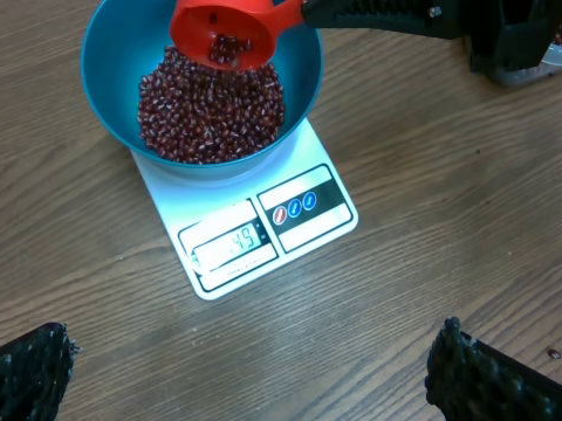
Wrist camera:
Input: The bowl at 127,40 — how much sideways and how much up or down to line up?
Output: The offset is 10.1 cm to the left and 6.2 cm up.
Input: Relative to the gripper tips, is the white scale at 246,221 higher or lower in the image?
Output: The white scale at 246,221 is higher in the image.
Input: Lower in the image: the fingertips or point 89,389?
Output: Point 89,389 is lower in the image.
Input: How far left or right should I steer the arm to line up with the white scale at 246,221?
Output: Around 0.8 cm to the left.
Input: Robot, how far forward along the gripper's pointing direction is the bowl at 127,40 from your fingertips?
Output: 25.4 cm.
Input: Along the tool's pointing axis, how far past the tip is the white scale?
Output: Approximately 21.1 cm.
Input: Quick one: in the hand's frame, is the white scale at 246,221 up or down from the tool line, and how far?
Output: The gripper's vertical error to the white scale at 246,221, expressed in its own frame, is 7.5 cm down.
